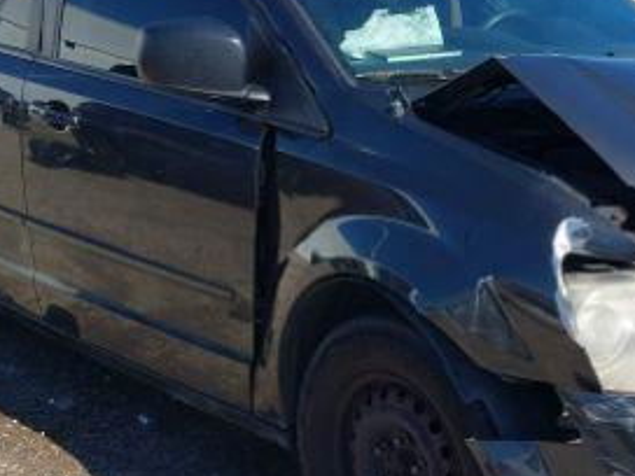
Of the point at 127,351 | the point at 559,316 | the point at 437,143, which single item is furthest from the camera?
the point at 127,351

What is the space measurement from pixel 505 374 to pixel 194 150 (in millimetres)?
1298

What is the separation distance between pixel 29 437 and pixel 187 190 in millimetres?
1284

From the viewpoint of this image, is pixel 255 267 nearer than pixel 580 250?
No

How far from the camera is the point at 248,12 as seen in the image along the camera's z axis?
10.8 ft

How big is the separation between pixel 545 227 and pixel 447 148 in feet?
1.34

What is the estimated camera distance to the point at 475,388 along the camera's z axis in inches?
100

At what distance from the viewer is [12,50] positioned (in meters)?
4.20

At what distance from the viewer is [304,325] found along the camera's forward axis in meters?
3.10

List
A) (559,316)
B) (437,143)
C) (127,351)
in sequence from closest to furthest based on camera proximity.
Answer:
(559,316), (437,143), (127,351)

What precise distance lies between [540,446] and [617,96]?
89 cm

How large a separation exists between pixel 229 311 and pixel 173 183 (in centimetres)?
41

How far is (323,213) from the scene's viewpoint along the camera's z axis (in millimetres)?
3003

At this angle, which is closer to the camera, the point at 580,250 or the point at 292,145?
the point at 580,250

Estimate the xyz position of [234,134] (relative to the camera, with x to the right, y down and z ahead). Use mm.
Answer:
(-225, -286, 3284)

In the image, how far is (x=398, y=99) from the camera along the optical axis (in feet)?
9.79

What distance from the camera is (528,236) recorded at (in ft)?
8.07

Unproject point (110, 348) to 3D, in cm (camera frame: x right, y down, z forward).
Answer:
(-67, 36, 395)

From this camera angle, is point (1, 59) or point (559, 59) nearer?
point (559, 59)

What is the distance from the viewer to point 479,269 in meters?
2.52

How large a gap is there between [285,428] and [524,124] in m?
1.08

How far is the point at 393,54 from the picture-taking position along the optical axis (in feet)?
10.8

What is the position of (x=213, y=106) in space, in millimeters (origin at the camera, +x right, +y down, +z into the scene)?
(-290, -372, 3368)
